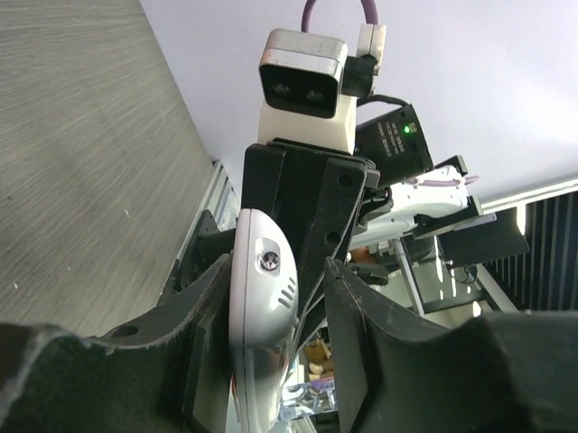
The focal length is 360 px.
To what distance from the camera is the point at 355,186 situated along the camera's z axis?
0.190 metres

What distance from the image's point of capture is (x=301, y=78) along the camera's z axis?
0.176 metres

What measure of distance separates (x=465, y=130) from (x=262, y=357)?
2.672 ft

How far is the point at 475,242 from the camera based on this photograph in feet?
3.232

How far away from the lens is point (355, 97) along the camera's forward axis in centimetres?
20.0

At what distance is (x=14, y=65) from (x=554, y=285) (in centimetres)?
406.9

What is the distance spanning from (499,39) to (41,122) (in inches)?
29.88

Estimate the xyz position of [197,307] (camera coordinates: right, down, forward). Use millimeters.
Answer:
(-23, 22, 90)

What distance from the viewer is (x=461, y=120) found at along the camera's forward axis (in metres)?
0.751

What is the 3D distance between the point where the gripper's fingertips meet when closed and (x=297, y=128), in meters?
0.091

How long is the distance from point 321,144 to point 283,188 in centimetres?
3.5

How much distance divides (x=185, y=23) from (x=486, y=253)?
0.922 metres

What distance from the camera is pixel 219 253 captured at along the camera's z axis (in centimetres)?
50.7

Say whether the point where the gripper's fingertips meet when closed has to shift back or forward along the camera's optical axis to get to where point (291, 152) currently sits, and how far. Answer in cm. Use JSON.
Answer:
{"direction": "forward", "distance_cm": 5.3}

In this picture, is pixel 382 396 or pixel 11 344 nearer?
pixel 11 344

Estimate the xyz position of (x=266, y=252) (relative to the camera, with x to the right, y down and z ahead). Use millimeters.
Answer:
(-6, 8, 87)

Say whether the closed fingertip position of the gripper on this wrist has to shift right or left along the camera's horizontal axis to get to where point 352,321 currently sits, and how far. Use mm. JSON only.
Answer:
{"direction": "right", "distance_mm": 17}

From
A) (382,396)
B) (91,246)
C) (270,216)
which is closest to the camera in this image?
(382,396)

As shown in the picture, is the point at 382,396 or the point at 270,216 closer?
the point at 382,396

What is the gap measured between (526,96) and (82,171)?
2.691ft

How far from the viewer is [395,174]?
0.269m

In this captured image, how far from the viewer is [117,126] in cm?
41.5

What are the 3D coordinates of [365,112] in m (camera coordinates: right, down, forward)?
(0.157, -0.221, 0.735)

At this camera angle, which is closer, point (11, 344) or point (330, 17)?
point (11, 344)

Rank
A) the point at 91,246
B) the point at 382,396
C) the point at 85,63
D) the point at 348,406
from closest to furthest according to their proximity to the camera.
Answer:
the point at 382,396 → the point at 348,406 → the point at 91,246 → the point at 85,63

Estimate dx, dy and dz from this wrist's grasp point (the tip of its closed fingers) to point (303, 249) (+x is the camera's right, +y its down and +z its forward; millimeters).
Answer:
(11, -1, 45)

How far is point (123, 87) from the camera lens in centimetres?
45.3
